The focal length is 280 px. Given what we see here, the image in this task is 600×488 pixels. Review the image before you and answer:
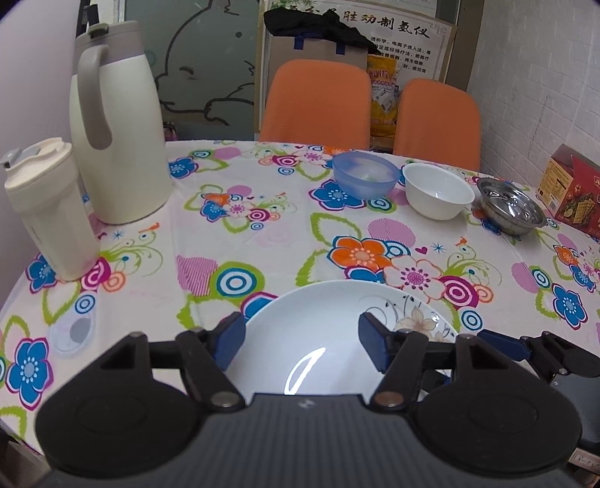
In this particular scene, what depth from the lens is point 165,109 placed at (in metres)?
1.305

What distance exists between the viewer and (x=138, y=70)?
0.221 metres

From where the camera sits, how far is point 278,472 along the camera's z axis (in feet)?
0.124

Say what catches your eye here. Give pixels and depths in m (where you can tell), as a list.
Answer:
- cream tumbler (48, 210)
- red box (573, 187)
- tall cream thermos jug (120, 127): 0.233 m

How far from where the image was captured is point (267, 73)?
1.078 m

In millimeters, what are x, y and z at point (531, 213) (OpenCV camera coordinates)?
(391, -64, 375)

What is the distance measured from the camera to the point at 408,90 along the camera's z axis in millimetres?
827

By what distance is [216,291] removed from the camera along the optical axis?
0.252m

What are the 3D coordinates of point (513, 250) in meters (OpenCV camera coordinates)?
(0.309, 0.002, 0.343)

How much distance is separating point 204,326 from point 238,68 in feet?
4.649

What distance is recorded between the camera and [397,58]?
1.087m

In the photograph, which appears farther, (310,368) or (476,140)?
(476,140)

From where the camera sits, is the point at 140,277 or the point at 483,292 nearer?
the point at 140,277

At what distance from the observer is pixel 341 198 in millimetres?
390

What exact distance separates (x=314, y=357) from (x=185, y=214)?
0.250m

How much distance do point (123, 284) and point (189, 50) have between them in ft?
4.744

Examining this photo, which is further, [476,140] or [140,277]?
[476,140]

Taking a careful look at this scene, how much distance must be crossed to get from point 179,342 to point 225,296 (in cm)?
16.5
